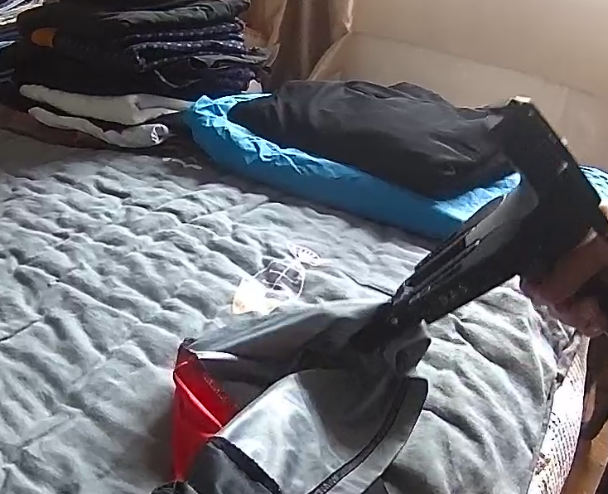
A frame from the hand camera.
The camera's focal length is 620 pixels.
**Camera distance of the spot at pixel [503, 379] (centimeters)? Just the number.**
48

**Camera distance of the spot at pixel [139, 90] (centimeters)? Just the number.**
84

**Camera distance of the spot at pixel [147, 491] (centimeters)? Just the number.**
35

**Camera distance of the spot at pixel [375, 481] (centimeters)? Just the number.**
36

